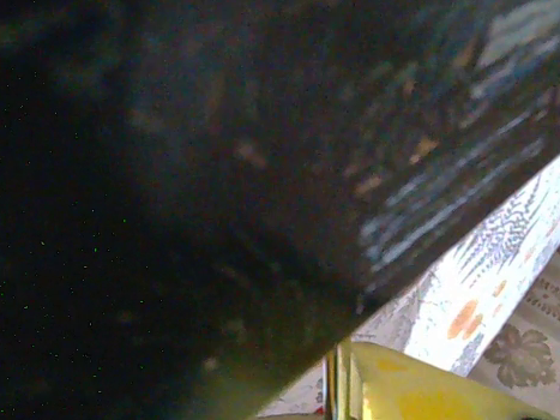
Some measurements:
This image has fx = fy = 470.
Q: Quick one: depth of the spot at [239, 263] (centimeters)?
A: 4.6 centimeters or so.
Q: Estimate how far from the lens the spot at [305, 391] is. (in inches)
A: It's roughly 9.7 inches from the lens.
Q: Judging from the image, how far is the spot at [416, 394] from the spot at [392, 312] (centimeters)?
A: About 20.9 centimeters apart.
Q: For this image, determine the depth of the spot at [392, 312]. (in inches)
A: 10.7 inches, roughly.
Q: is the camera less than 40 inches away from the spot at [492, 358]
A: Yes.
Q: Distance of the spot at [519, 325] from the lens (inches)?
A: That's 20.4 inches.
